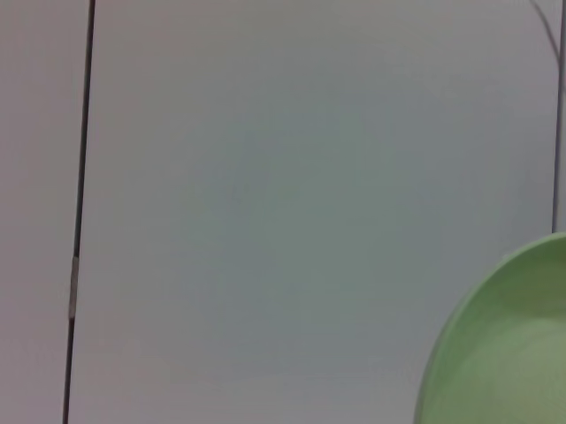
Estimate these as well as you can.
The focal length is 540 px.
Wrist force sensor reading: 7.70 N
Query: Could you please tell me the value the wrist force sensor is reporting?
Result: 7.70 N
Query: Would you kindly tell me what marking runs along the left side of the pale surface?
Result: A thin dark line
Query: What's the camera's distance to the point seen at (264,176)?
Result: 42.7 cm
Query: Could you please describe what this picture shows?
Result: A pale, smooth surface divided by thin dark lines, with part of a rounded light green object at the lower right.
